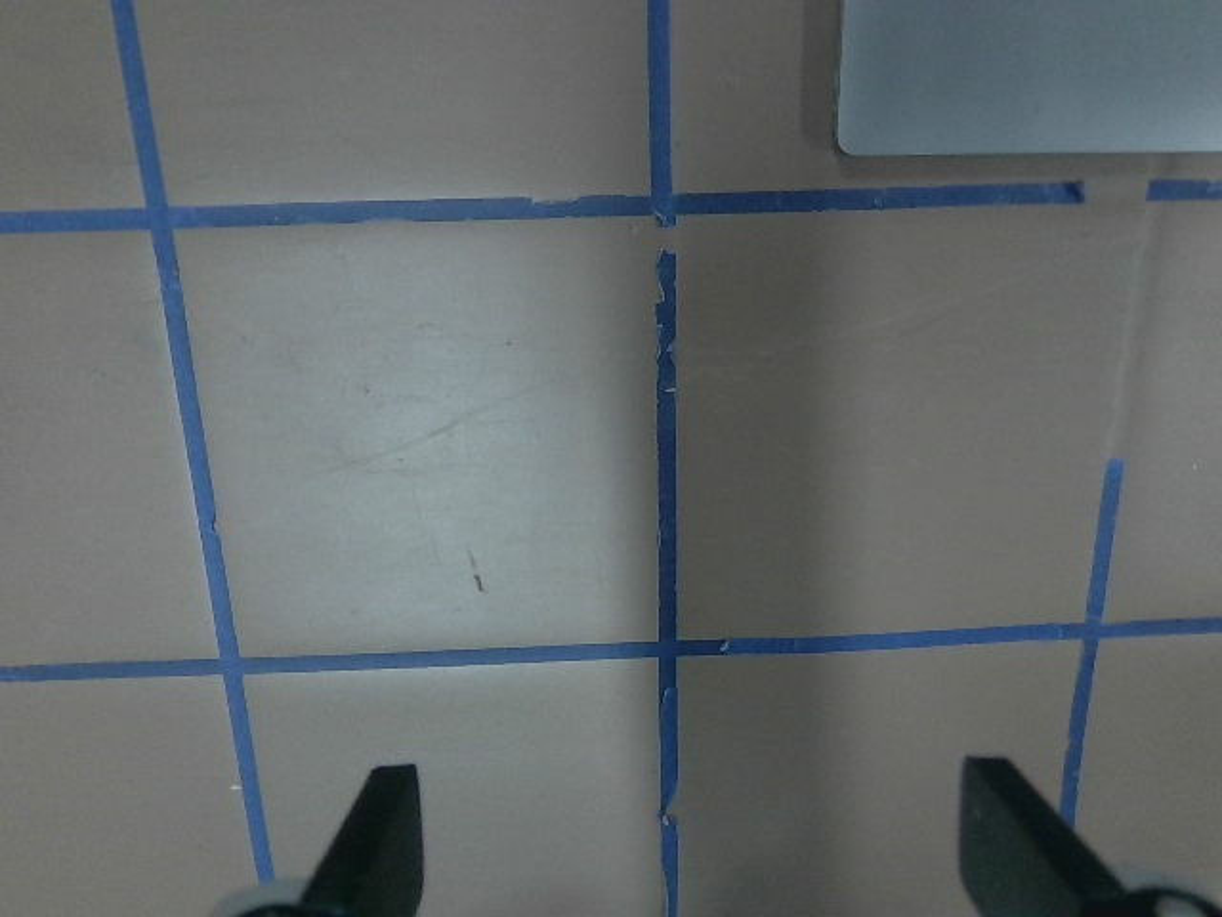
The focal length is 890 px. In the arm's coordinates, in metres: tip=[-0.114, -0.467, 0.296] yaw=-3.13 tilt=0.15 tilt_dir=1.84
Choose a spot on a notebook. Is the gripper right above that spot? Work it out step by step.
Notebook: pixel (1032, 79)
Going straight down, the gripper lands at: (620, 424)
Offset right in the image ≈ 0.194 m
Offset up in the image ≈ 0.160 m
Image right, in the arm's axes = (cos(yaw), sin(yaw)) = (cos(-3.13), sin(-3.13)) = (-1.000, -0.012)
Image up, in the arm's axes = (-sin(yaw), cos(yaw)) = (0.012, -1.000)
Move = offset right · image right + offset up · image up = 0.194 · (-1.000, -0.012) + 0.160 · (0.012, -1.000) = (-0.192, -0.162) m
Goal = tip + move = (-0.114, -0.467) + (-0.192, -0.162) = (-0.306, -0.629) m
Distance to move = √((-0.192)² + (-0.162)²) = 0.251 m
Lined up (within 0.02 m)? 0.251 ≥ 0.02, so no
